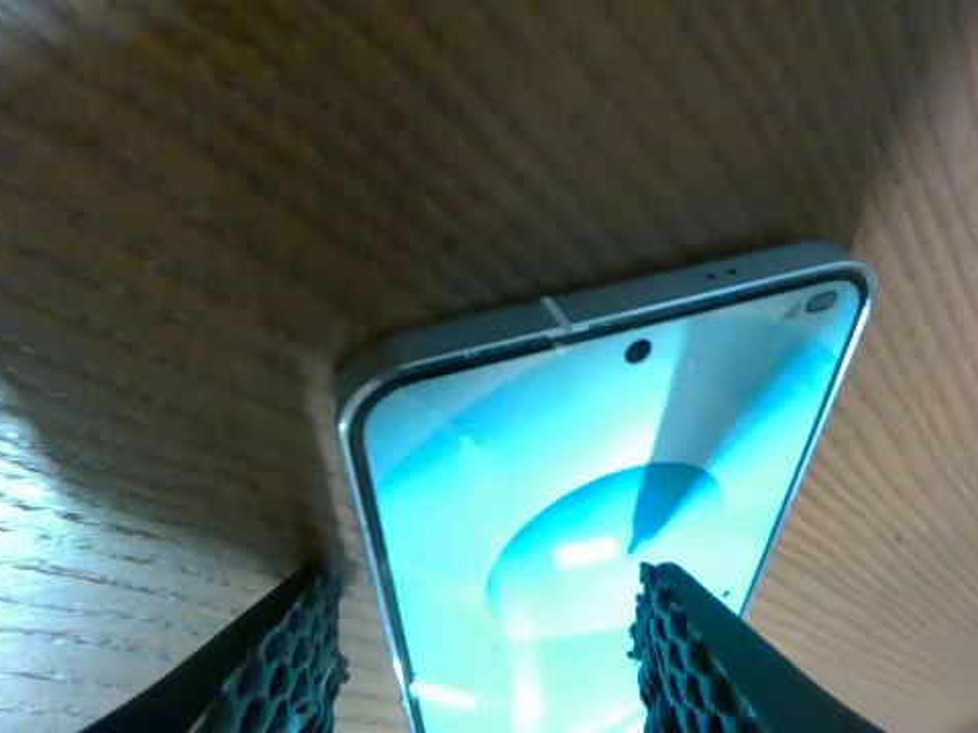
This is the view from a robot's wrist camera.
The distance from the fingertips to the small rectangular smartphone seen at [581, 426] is 3.2 cm.
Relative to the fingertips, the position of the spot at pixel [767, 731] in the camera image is lower.
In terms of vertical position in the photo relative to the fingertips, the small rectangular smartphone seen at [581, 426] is further up.
